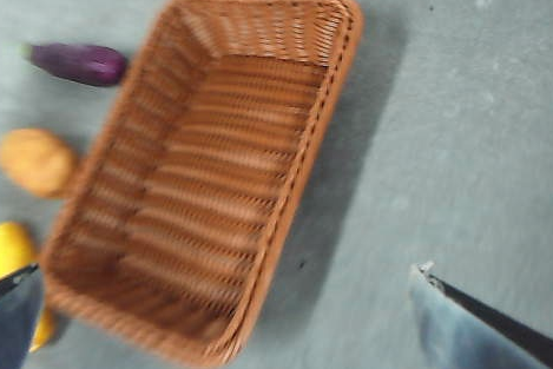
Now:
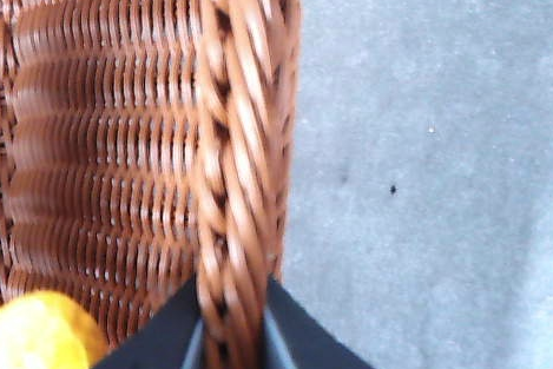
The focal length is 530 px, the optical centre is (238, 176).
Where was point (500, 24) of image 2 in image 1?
[375, 175]
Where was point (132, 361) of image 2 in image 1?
on the gripper
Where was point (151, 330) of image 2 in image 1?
on the gripper
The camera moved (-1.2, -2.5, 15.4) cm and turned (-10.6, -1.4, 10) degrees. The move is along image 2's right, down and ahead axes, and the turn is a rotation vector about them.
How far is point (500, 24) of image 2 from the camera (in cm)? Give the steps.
Same point in image 1: (375, 175)
Lens distortion: small
Corrected for the turn = (375, 175) rotated by (10.6, 1.4, -10) degrees = (381, 50)
Shift in x = 381 - 500 = -119 px
Pixels from centre = 381 - 238 = 143 px
Depth = (focal length × move right - pixels from centre × move ahead) / shift = (530 × (-1.2) - 143 × 15.4) / (-119) = (-636 - 2202.2) / (-119) = -2838.2 / (-119) = 23.9 cm
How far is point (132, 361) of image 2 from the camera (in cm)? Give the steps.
Same point in image 1: it moves with the camera, so can't triangulate
Depth ≈ 8.4 cm
